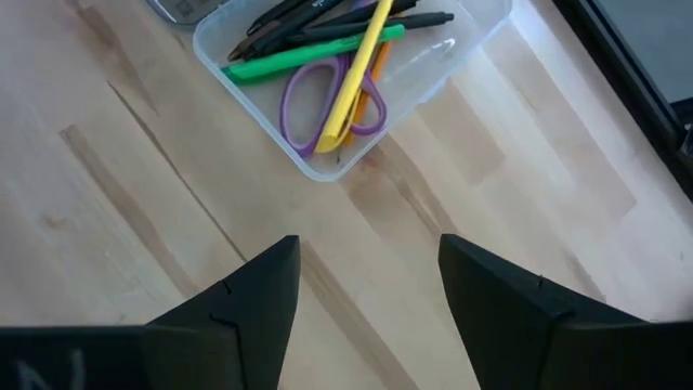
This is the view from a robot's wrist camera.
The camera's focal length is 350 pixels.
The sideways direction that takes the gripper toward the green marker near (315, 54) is left.
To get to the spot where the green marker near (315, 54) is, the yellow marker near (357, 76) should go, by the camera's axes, 3.0 centimeters to the left, 1.7 centimeters up and 0.2 centimeters forward.
